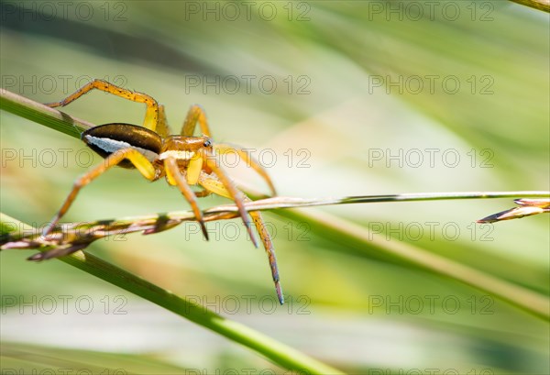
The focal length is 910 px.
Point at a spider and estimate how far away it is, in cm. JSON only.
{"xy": [168, 161], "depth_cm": 10.0}
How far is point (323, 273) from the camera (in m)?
0.126
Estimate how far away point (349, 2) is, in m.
0.136
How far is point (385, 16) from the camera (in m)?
0.135
